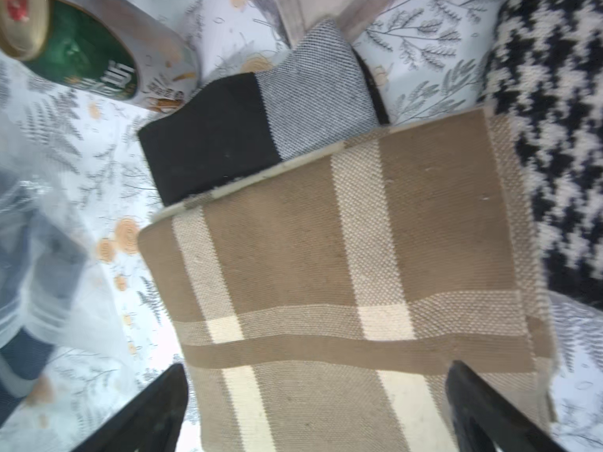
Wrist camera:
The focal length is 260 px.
(1) Is the folded tan plaid scarf at pixel 341,273 in front of the spot at pixel 251,325, as seen from the camera? Reply YES or NO.
Solution: YES
(2) Measured from the camera, is the spot at pixel 128,315 farther than the spot at pixel 235,157? Reply YES or NO.
Solution: YES
(3) Figure out whether the spot at pixel 177,345 or the spot at pixel 407,244 is nearer the camera. Use a full sentence.
Solution: Depth-wise, of the spot at pixel 407,244 and the spot at pixel 177,345, the nearer is the spot at pixel 407,244.
(4) Which is closer: the spot at pixel 553,65, the spot at pixel 289,428? Use a full sentence.
Solution: In this photo, of the spot at pixel 553,65 and the spot at pixel 289,428, the one closer to the camera is the spot at pixel 553,65.
(5) Distance between the folded tan plaid scarf at pixel 341,273 and the spot at pixel 251,325 please
Report lengths in cm. Use a full sentence.
Solution: Going straight from the folded tan plaid scarf at pixel 341,273 to the spot at pixel 251,325 covers 9.8 cm.
(6) Estimate how far the spot at pixel 128,315 lies from the spot at pixel 177,345 in the physical scene. Report lengths in cm. Use a full sentence.
Solution: The 3D distance between the spot at pixel 177,345 and the spot at pixel 128,315 comes to 7.5 cm.
